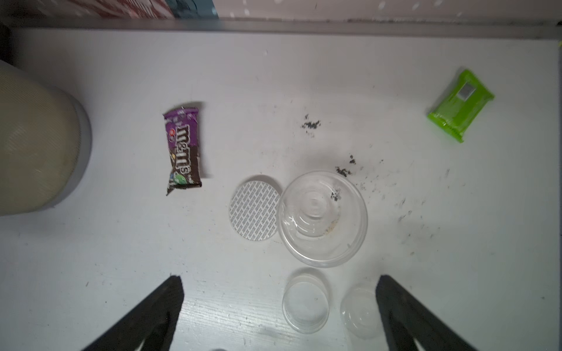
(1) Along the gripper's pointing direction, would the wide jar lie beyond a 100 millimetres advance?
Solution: yes
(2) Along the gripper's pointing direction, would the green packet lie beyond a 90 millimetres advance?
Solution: yes
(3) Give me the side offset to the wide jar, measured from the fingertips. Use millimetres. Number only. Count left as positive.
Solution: -61
